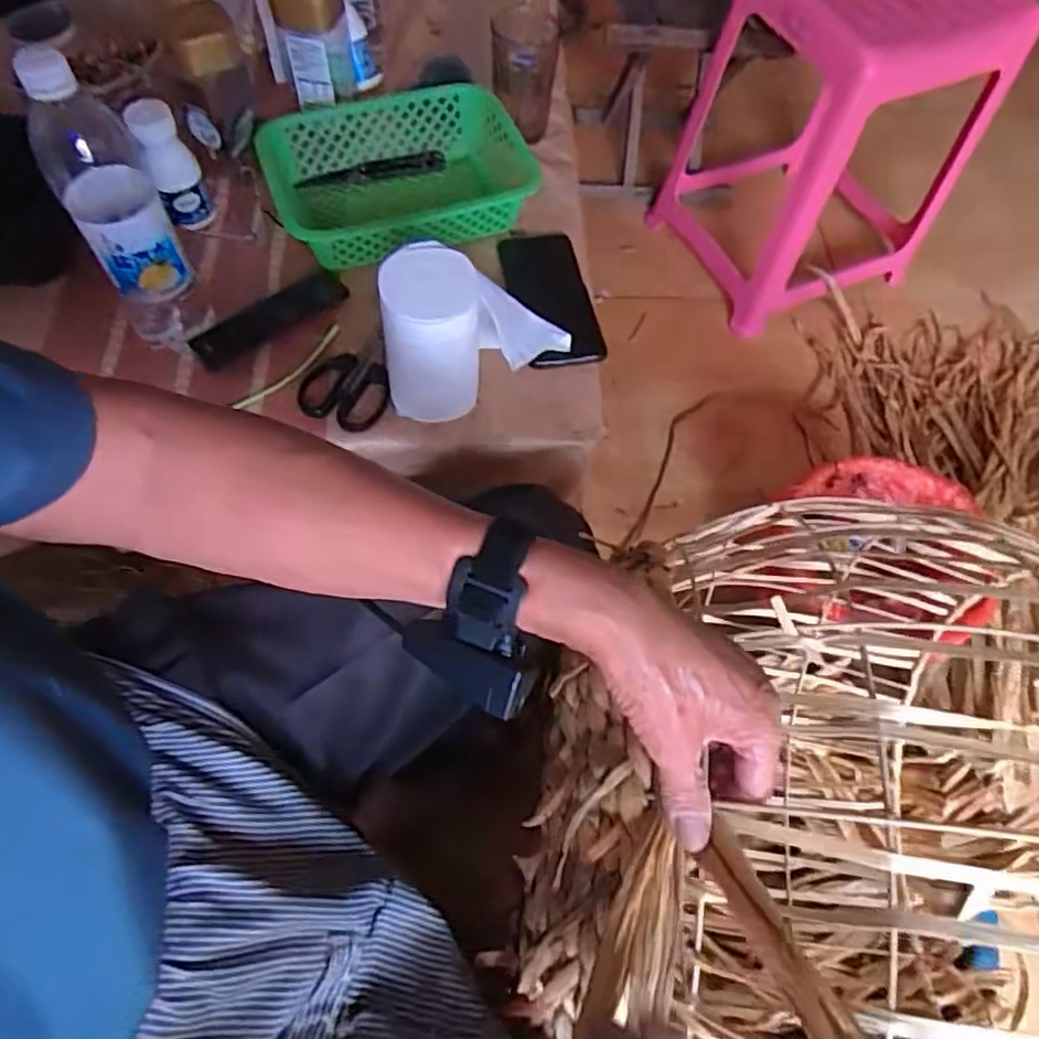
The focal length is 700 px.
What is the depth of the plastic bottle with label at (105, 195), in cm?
53.3
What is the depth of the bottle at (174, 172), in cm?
66.4
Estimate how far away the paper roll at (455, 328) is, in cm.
58.3
